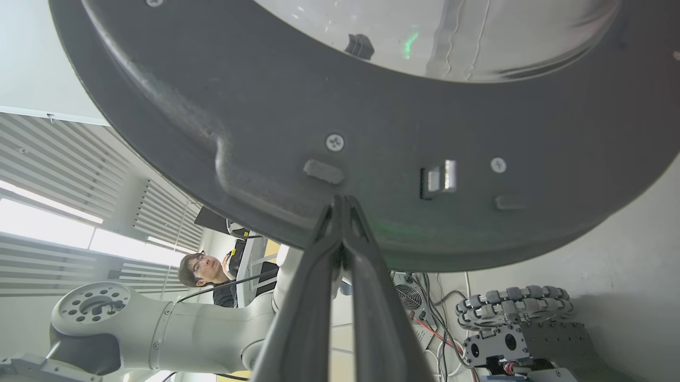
- does the camera sit more than 1 m from pixel 47,286
(Y/N)
- Y
